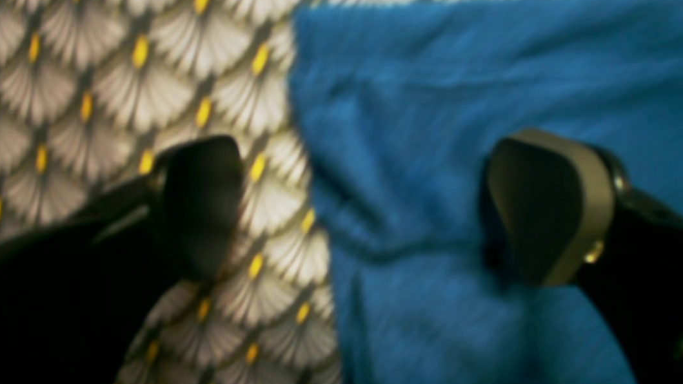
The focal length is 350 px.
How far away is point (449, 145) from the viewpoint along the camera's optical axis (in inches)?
4.70

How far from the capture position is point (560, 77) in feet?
0.360

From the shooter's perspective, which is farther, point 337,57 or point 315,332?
point 315,332

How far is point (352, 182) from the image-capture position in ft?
0.374

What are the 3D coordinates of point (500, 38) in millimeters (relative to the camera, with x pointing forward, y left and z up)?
(110, -53, 51)

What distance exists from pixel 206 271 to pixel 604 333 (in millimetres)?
144

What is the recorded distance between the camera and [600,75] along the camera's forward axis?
108 millimetres

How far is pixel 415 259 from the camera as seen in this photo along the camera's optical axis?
0.127 meters

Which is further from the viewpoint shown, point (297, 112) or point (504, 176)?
point (297, 112)

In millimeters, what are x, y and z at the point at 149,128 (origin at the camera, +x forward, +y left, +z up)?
(131, 68, 23)

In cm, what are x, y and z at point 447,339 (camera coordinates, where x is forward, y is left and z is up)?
(13.1, -4.0, -5.6)

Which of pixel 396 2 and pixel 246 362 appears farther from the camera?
pixel 246 362

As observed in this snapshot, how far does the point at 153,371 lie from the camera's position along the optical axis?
15.4 cm

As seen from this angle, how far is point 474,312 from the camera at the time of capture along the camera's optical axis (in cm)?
12.6

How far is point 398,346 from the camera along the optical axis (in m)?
0.133

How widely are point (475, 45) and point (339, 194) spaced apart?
0.068 metres

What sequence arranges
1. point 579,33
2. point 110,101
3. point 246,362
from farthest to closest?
point 246,362 → point 110,101 → point 579,33

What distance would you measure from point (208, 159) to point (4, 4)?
0.354 feet

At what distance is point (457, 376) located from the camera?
13.7 cm

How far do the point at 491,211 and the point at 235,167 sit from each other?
0.087m

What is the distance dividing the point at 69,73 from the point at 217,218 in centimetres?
8.8

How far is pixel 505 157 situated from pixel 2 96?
171 millimetres

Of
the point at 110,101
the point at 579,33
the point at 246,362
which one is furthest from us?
the point at 246,362
